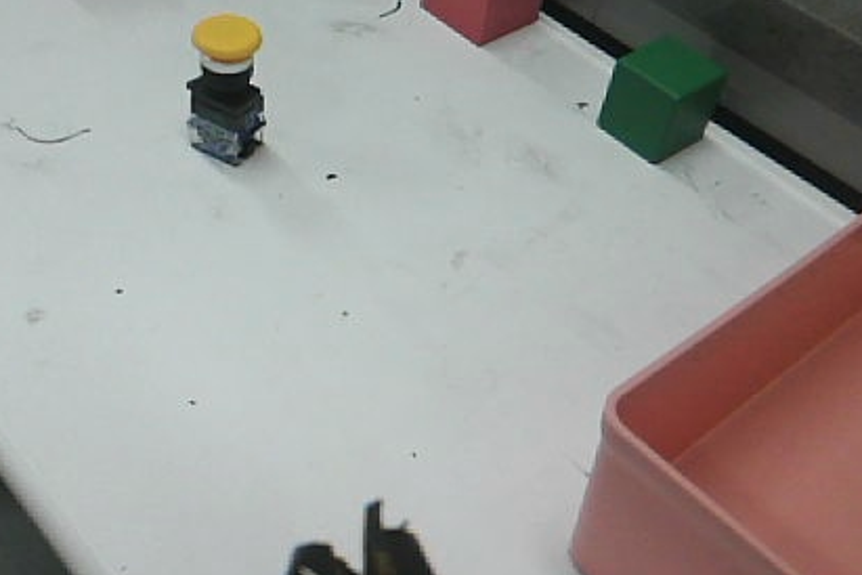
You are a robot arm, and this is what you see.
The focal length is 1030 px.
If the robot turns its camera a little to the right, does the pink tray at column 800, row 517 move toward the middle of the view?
Yes.
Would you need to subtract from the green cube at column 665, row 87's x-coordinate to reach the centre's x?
Yes.
